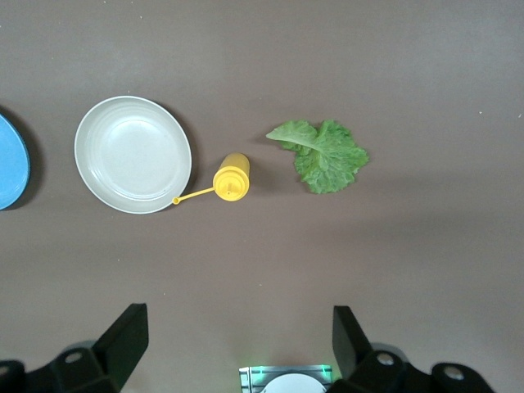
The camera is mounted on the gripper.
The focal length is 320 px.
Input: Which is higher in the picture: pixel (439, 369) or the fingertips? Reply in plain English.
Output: The fingertips are higher in the picture.
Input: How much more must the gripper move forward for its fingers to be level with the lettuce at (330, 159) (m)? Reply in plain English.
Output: Ignoring sideways offset, the lettuce at (330, 159) is ahead of the fingertips along the gripper's pointing direction by 0.374 metres.
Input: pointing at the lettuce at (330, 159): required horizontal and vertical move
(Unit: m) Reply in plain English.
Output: For the TCP to aim directly at the lettuce at (330, 159), the required in-plane correction is 0.125 metres to the right and 0.081 metres up.
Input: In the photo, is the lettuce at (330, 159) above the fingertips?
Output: Yes.
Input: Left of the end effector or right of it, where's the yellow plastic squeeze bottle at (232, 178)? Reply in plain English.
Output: To bring the tool in line with the yellow plastic squeeze bottle at (232, 178), nudge it left.
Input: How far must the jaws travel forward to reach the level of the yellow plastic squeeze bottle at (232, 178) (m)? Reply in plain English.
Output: Along the gripper's pointing direction, the yellow plastic squeeze bottle at (232, 178) lies ahead of the fingertips by 0.252 metres.
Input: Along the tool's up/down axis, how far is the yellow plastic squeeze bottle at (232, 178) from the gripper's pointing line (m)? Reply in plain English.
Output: The up/down offset of the yellow plastic squeeze bottle at (232, 178) from the tool axis, in the gripper's frame, is 0.056 metres up.
